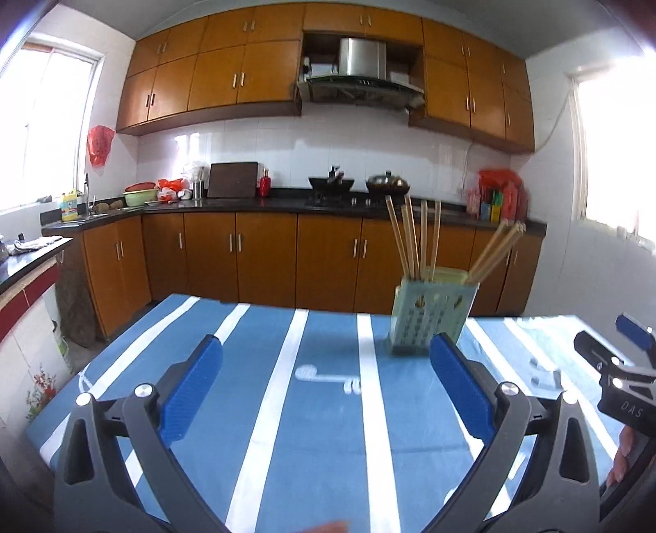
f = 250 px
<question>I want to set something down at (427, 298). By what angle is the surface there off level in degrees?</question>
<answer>Approx. 84 degrees</answer>
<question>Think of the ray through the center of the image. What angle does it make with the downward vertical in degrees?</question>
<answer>Approx. 72 degrees</answer>
